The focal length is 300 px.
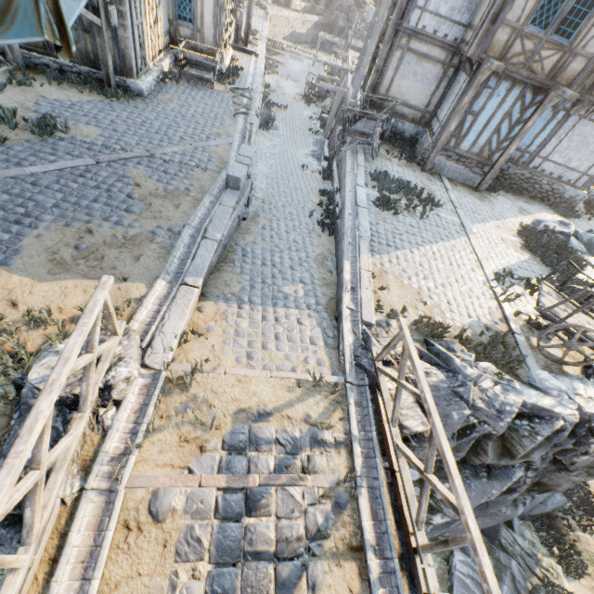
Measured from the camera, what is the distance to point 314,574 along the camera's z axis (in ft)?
11.2

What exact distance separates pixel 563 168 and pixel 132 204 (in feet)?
59.0

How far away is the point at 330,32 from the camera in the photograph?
145ft

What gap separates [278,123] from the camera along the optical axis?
21.4 metres

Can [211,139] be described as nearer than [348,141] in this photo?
Yes

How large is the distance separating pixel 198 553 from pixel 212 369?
7.27 feet

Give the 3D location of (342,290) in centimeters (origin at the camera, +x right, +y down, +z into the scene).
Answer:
(103, -14, 677)

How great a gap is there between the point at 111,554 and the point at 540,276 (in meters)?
11.9

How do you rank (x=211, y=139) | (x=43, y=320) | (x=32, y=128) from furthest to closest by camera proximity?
(x=211, y=139)
(x=32, y=128)
(x=43, y=320)

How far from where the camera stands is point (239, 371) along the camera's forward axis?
4.80 metres

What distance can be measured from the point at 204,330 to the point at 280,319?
1.52m

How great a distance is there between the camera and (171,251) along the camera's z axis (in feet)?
20.4

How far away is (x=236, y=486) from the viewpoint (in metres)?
3.76

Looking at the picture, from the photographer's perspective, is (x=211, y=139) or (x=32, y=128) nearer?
(x=32, y=128)

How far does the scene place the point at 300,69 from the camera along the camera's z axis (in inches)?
1339

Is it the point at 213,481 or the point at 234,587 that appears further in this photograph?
the point at 213,481

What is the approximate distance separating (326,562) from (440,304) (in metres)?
5.84

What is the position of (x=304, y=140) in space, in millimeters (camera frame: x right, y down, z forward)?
(543, -10770, 20453)

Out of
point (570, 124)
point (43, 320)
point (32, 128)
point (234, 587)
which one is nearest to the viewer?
point (234, 587)

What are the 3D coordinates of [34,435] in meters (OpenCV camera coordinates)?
(-2.30, 1.22, 2.61)

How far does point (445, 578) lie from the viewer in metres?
9.37

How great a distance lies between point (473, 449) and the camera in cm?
642

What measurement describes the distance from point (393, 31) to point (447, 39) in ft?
7.14
